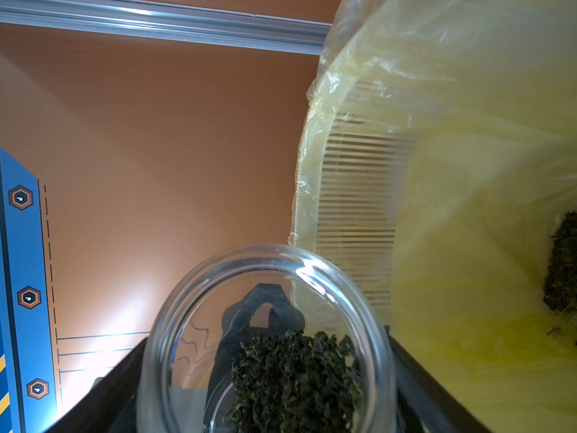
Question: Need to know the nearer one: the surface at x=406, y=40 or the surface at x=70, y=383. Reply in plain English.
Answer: Between the surface at x=406, y=40 and the surface at x=70, y=383, the lens is nearest to the surface at x=406, y=40.

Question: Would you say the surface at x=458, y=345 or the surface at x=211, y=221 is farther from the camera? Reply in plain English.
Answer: Comparing the surface at x=211, y=221 and the surface at x=458, y=345, the more distant object is the surface at x=211, y=221.

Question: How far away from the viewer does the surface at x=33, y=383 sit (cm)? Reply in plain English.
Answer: The camera sees the surface at x=33, y=383 at a depth of 49.1 centimetres.

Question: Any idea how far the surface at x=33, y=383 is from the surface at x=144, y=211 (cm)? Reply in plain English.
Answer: The segment joining the surface at x=33, y=383 and the surface at x=144, y=211 has a length of 42.5 centimetres.

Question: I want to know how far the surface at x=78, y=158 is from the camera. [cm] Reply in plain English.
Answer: The surface at x=78, y=158 sits 47.1 centimetres from the camera.

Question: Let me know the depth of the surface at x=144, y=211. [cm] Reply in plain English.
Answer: The camera sees the surface at x=144, y=211 at a depth of 51.6 centimetres.

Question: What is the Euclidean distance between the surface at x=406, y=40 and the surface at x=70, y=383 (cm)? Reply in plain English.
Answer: The straight-line distance between the surface at x=406, y=40 and the surface at x=70, y=383 is 79.8 centimetres.

